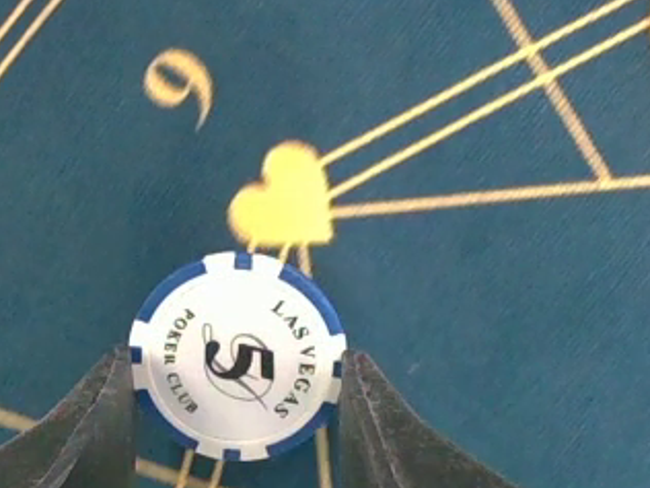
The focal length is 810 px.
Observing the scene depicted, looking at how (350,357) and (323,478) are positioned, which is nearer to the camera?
(350,357)

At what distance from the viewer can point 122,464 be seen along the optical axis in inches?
4.23

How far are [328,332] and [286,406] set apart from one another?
16 millimetres

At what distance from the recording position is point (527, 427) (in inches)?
7.31

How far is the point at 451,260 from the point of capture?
7.17 inches

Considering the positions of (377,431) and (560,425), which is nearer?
(377,431)

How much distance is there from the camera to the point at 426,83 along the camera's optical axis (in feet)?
0.591

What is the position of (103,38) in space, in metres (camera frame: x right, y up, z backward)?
(-0.047, 0.044, -0.170)

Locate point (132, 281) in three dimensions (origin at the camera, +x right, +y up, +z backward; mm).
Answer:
(-42, -8, -172)

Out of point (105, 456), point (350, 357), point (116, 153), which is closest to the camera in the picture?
point (105, 456)

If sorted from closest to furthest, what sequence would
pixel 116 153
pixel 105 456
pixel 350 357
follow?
pixel 105 456 → pixel 350 357 → pixel 116 153

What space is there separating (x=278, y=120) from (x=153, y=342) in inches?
2.25

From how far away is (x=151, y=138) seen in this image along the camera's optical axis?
0.172 m

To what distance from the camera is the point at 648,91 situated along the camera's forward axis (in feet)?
0.614

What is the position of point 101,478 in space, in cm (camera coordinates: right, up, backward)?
(-2.7, -2.8, -9.5)

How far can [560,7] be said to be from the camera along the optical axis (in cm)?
18.4

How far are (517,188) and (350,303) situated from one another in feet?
0.149

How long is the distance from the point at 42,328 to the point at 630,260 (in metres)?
0.133

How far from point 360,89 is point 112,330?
75 mm

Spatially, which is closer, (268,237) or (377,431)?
(377,431)

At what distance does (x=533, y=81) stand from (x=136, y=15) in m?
0.088

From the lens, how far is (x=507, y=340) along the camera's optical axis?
0.184 metres

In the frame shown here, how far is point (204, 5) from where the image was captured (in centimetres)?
17.3
